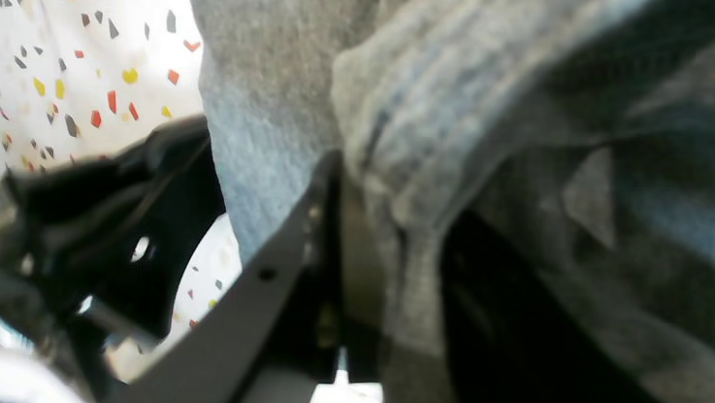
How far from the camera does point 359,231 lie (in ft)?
0.305

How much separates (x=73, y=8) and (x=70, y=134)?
0.266ft

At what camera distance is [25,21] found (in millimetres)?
340

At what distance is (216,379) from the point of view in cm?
6.3

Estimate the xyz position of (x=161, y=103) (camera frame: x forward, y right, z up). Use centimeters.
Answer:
(28.5, -10.1, 5.0)

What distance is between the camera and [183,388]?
6.2 centimetres

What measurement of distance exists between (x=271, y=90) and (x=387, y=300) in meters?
0.094

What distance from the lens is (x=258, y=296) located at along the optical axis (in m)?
0.080

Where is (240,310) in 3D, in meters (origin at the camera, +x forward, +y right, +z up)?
(0.077, -0.017, -0.016)

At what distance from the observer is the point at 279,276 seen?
0.278 ft

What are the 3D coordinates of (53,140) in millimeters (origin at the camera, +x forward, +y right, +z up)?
(365, -199, 39)

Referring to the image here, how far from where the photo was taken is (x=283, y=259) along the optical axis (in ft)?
0.291

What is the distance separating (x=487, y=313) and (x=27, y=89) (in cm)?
38.3

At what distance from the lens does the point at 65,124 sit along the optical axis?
1.147 feet

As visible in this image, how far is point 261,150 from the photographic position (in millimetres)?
170
